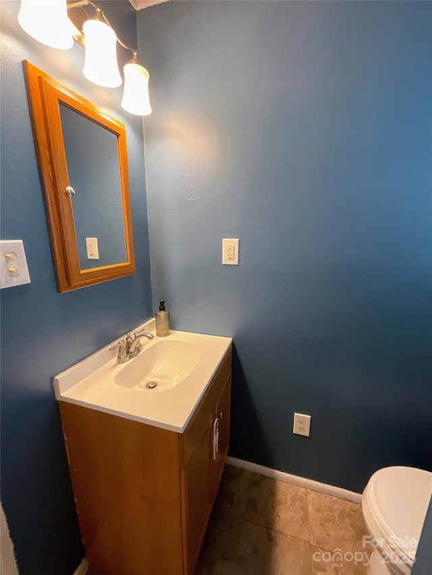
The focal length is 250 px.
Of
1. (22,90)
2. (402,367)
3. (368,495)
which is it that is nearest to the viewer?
(22,90)

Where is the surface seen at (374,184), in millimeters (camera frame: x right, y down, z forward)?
(633, -413, 987)

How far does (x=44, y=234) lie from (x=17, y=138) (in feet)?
0.87

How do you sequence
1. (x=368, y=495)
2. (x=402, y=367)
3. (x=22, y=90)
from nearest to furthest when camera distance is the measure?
(x=22, y=90), (x=368, y=495), (x=402, y=367)

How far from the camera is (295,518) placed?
3.96 feet

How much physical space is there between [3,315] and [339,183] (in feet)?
4.13

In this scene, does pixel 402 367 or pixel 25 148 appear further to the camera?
pixel 402 367

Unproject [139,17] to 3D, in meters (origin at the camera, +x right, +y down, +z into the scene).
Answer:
(-0.35, -1.24, 1.13)

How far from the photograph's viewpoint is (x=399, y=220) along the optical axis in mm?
978

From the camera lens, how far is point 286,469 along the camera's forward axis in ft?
4.55

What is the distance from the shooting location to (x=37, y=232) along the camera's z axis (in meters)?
0.76

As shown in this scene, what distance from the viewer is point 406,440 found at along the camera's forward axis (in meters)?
1.14

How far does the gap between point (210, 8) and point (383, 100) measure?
814 millimetres

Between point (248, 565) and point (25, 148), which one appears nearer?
point (25, 148)

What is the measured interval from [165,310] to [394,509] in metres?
1.23

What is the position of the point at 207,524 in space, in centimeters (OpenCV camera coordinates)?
(-4, 106, 110)

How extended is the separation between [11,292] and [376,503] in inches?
54.5

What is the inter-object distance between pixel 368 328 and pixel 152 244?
114 centimetres

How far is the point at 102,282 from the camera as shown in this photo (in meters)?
1.02

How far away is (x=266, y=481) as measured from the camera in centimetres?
139

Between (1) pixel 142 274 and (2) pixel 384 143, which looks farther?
(1) pixel 142 274

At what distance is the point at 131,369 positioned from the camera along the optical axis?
1060mm

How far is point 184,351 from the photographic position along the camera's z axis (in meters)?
1.25
